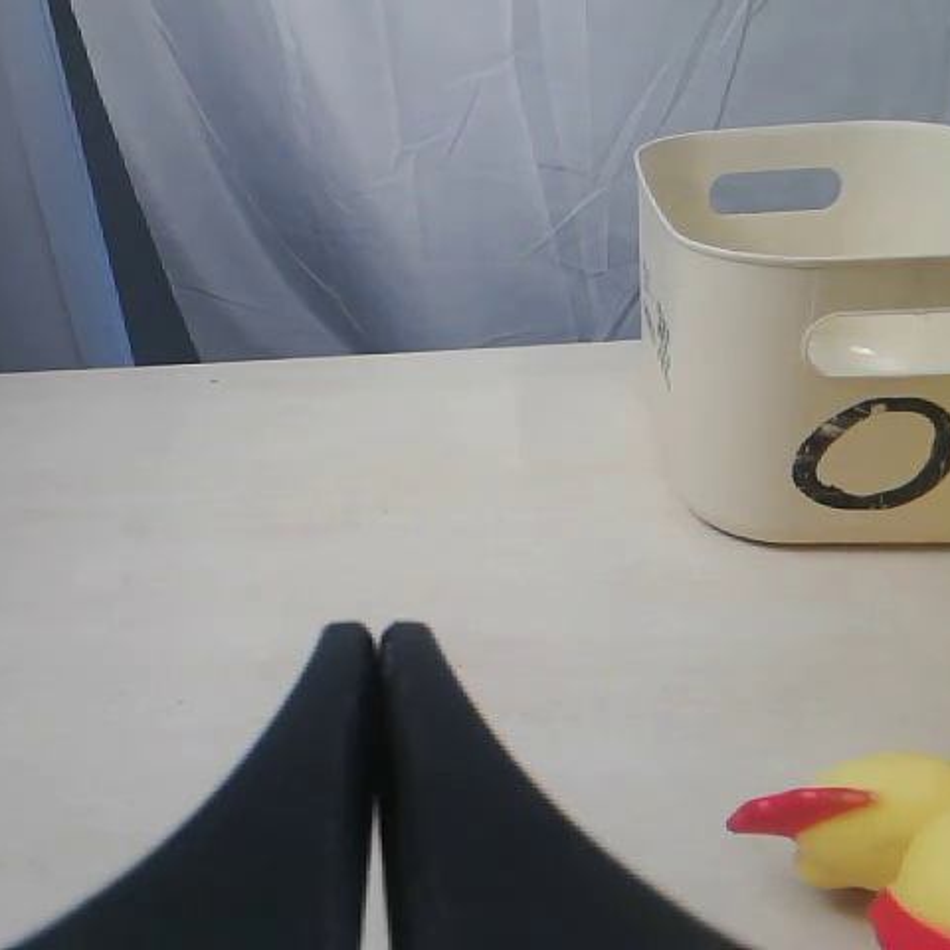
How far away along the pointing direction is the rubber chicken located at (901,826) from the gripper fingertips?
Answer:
Approx. 10.9 cm.
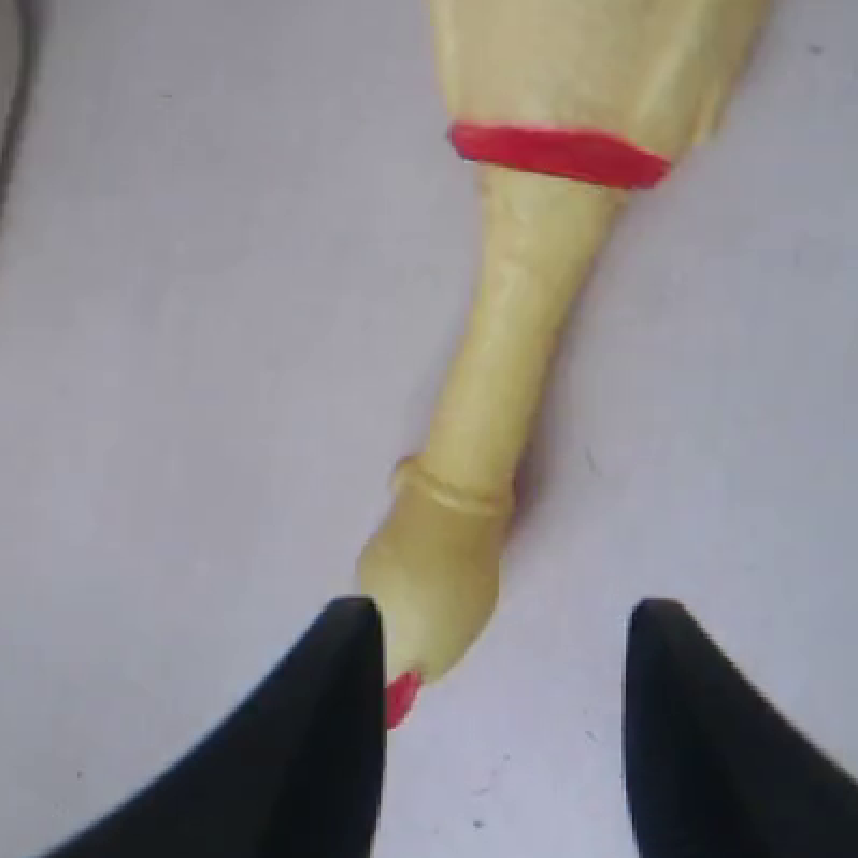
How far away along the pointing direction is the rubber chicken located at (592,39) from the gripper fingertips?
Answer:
Approx. 13.6 cm.
